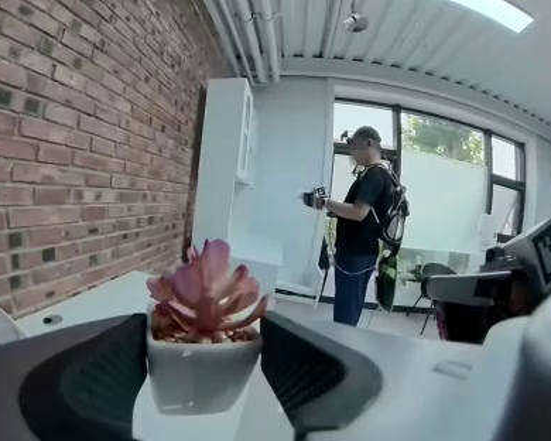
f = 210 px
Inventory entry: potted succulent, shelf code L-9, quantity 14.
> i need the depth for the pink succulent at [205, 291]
8.3 cm
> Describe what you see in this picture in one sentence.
A pink succulent in a small white pot sits between two dark gripper fingers, while a person wearing a cap and a backpack stands in a bright room with a brick wall and large windows.
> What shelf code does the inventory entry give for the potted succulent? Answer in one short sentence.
The shelf code is L-9.
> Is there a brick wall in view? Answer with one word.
Yes
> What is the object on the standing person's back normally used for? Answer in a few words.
Carrying personal belongings
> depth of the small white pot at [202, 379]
7.4 cm
